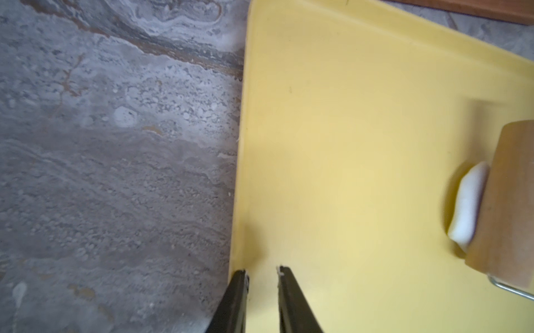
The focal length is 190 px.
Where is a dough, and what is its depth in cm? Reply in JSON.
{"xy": [468, 207], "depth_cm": 13.9}
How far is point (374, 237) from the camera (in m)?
0.13
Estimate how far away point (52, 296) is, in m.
0.09
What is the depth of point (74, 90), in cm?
9.3
